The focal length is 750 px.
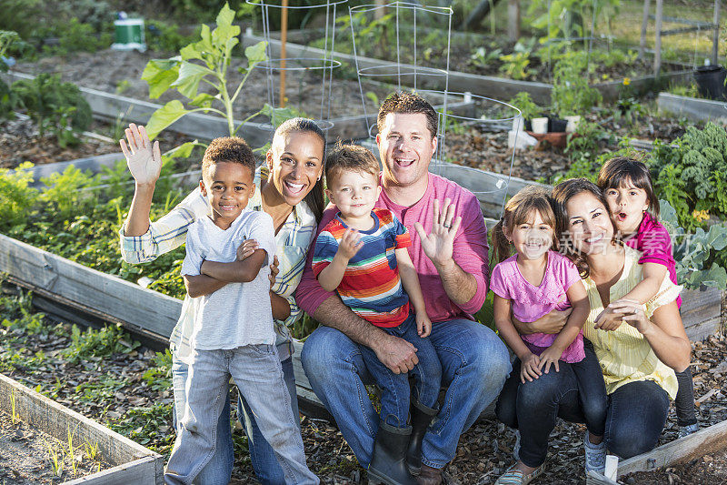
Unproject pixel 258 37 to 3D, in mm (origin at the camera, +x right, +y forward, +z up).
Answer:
(-1397, 9977, 2721)

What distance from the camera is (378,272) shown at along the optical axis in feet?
9.06

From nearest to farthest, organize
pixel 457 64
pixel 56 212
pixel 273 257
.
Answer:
pixel 273 257
pixel 56 212
pixel 457 64

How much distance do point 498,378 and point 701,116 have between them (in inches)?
176

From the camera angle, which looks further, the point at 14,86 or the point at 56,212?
the point at 14,86

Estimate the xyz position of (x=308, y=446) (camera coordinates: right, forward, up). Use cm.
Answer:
(-22, 304, -83)

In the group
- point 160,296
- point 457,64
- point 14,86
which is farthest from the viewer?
point 457,64

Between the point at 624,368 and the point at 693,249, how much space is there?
1193 millimetres

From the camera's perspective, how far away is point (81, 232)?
4680 mm

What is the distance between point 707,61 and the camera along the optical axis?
6859 mm

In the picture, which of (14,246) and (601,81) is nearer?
(14,246)

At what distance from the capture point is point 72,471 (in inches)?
107

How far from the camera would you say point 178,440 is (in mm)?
2621

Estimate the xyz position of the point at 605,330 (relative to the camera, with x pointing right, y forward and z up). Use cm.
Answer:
(89, 275, -32)

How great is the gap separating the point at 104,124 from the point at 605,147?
469 cm

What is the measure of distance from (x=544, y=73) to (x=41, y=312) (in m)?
5.80

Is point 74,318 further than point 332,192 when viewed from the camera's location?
Yes

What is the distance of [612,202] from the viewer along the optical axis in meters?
2.70

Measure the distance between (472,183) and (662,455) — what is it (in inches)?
104

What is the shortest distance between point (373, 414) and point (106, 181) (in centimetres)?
319

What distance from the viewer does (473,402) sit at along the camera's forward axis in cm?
267

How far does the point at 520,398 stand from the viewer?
2674 mm

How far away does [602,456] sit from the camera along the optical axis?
271 centimetres
